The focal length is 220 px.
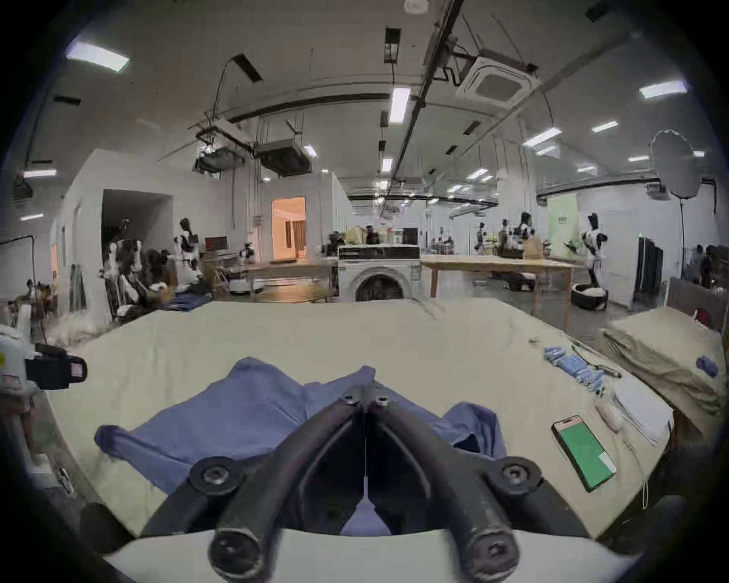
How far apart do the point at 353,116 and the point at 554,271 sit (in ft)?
23.339

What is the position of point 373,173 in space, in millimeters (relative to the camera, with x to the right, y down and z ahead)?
(369, -4938, 8167)

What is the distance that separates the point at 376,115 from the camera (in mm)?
5480

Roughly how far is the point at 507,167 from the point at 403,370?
7019 millimetres

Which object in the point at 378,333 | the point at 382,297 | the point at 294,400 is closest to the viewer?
the point at 294,400

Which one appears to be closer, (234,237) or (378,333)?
(378,333)

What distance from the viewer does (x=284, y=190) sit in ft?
18.968

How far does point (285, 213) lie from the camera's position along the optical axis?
611.1 centimetres

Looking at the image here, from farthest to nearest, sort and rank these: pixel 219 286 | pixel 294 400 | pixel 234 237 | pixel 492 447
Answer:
pixel 234 237 > pixel 219 286 > pixel 294 400 > pixel 492 447

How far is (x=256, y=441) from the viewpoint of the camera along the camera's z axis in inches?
9.94

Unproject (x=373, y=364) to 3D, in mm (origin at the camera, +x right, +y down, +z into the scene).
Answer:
(23, 180, 517)

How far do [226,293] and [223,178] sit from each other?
150.08 inches

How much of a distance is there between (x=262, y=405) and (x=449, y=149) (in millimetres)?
10316

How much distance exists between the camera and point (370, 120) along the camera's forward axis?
577.8 cm

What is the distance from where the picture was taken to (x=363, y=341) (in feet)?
2.127

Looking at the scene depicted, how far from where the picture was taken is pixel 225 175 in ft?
16.066

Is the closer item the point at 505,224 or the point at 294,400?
the point at 294,400

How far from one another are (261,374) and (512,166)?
733.2 centimetres

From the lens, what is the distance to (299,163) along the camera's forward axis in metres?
5.009

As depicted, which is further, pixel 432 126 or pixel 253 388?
pixel 432 126

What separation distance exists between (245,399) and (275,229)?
6682 millimetres

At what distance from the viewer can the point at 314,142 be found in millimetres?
6869

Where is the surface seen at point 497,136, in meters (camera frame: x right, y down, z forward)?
(4.057, -4.730, 4.634)
